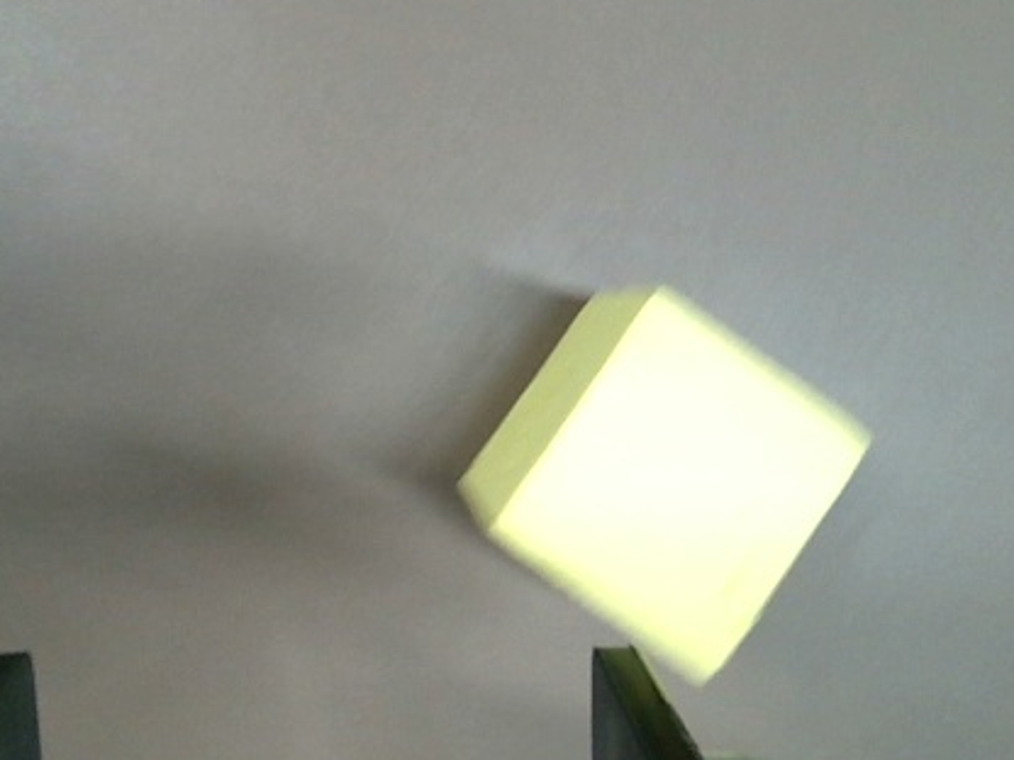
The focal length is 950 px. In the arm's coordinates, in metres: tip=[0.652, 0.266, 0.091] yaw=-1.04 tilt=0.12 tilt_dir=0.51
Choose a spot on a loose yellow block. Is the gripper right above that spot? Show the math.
Loose yellow block: pixel (666, 478)
Going straight down, the gripper lands at: (335, 538)
Gap right in the image ≈ 0.074 m
Gap up in the image ≈ 0.025 m
Image right, in the arm's axes = (cos(yaw), sin(yaw)) = (cos(-1.04), sin(-1.04)) = (0.506, -0.862)
Image up, in the arm's axes = (-sin(yaw), cos(yaw)) = (0.862, 0.506)
Move = gap right × image right + gap up × image up = 0.074 × (0.506, -0.862) + 0.025 × (0.862, 0.506) = (0.059, -0.051) m
New position = tip + move = (0.652, 0.266) + (0.059, -0.051) = (0.711, 0.215) m
Length of the move = √(0.059² + (-0.051)²) = 0.078 m
Lined up (within 0.02 m)? 0.078 ≥ 0.02, so no
